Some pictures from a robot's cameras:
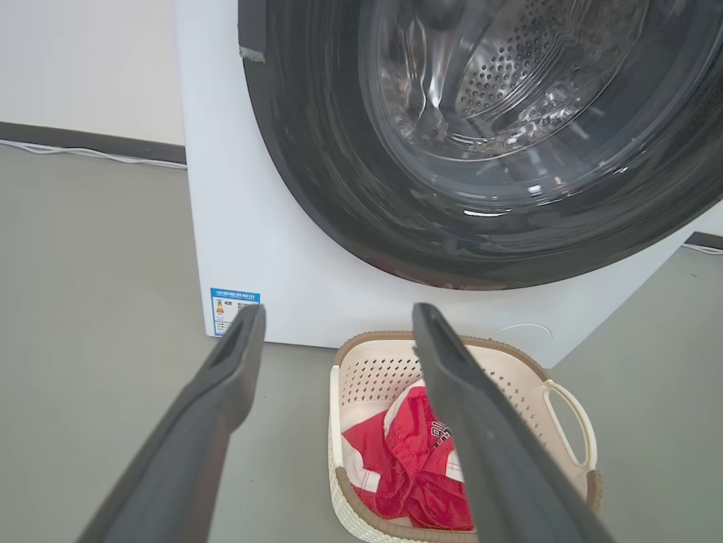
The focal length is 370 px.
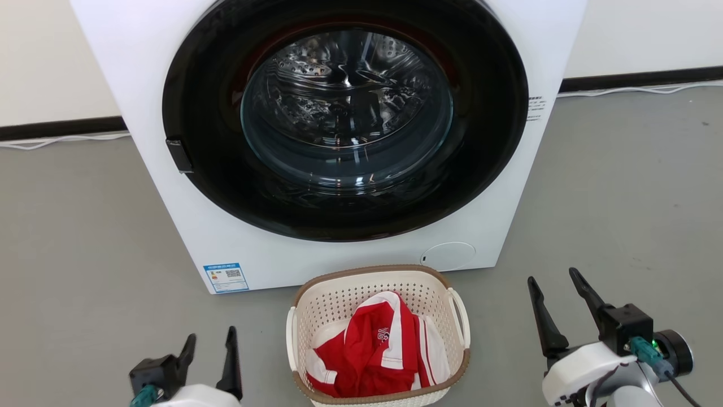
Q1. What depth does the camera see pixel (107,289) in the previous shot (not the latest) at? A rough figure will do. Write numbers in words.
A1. six hundred twenty-seven millimetres

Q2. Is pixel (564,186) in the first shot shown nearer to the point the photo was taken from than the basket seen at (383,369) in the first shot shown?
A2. yes

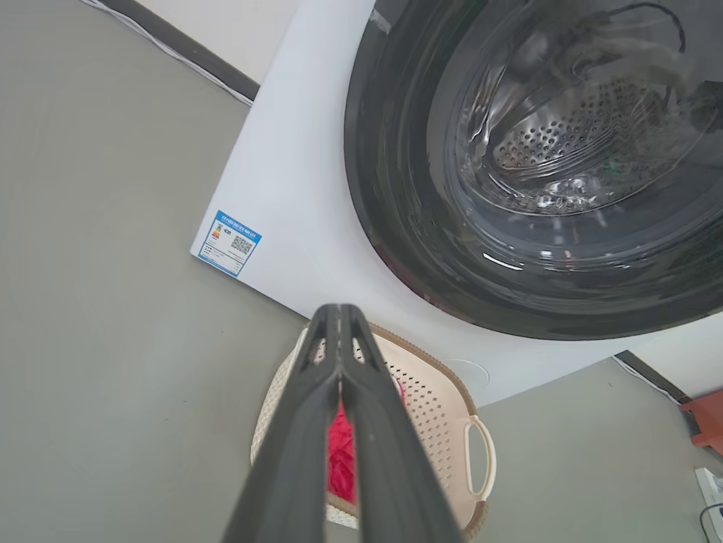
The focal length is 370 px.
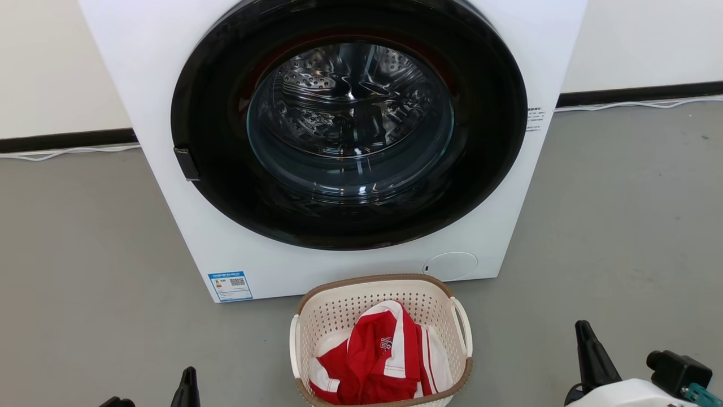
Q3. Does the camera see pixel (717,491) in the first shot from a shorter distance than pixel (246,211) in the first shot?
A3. no

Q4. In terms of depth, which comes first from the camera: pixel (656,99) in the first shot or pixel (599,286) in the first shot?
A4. pixel (656,99) in the first shot

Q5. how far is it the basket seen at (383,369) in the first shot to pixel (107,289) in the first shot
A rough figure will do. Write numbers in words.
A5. five hundred two millimetres

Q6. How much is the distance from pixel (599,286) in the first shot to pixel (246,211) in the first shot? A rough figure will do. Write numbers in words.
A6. four hundred eighty-nine millimetres

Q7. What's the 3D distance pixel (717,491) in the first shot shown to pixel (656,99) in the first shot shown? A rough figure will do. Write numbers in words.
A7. six hundred eighty-one millimetres

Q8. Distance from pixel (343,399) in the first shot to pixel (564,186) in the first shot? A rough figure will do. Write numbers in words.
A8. three hundred eighty-eight millimetres

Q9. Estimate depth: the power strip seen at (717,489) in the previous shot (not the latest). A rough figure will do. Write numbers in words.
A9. one thousand two hundred two millimetres

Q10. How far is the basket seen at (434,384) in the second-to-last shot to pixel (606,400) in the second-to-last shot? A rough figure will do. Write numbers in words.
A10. eight hundred ninety-three millimetres

